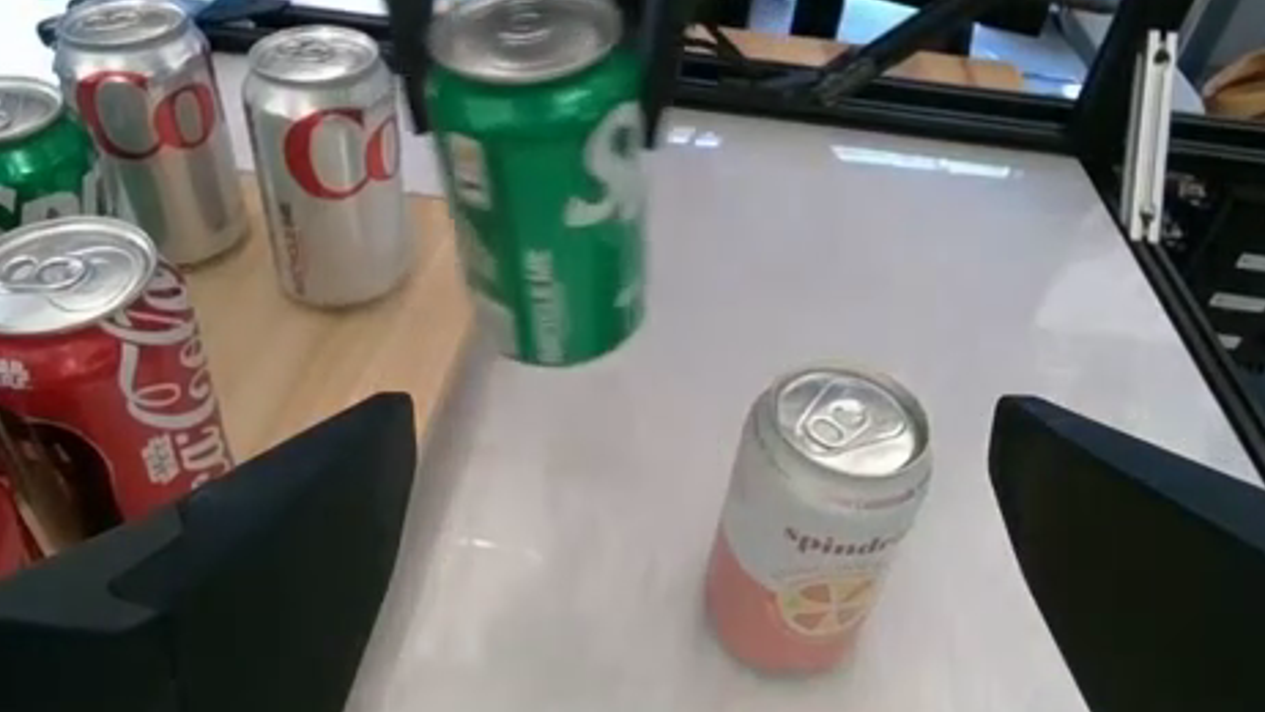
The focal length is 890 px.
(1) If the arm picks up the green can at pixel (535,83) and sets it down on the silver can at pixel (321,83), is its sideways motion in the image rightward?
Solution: No.
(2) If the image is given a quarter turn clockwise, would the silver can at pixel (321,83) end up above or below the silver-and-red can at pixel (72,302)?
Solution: Below.
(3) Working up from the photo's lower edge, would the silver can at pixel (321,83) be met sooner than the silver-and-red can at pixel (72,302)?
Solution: No.
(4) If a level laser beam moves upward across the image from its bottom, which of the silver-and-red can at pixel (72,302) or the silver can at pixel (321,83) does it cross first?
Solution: The silver-and-red can.
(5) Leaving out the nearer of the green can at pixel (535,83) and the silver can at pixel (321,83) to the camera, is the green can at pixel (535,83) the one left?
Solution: No.
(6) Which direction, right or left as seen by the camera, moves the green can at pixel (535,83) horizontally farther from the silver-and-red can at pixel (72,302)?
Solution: Right.
